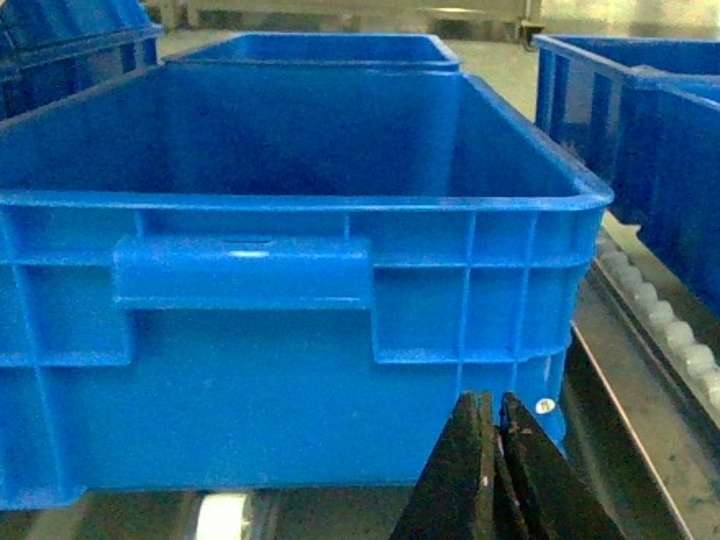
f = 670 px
Prompt: What is the distance between the camera and the spot at (507,478)? Tell me briefly.
Response: 0.089 m, roughly.

Prompt: For this image, determine the depth of the spot at (428,329). Tell me briefly.
Response: Roughly 0.299 m from the viewpoint.

Prompt: Please determine how far apart the spot at (507,478) and the spot at (509,530) are. Tell me briefly.
Response: Roughly 0.007 m in a straight line.

Prompt: dist the spot at (281,442) to the spot at (54,422)? Tell me briefly.
Response: My estimate is 0.101 m.

Prompt: How far away does the spot at (509,530) sit from the point where this was shot? Tell me briefly.
Response: Roughly 0.088 m.

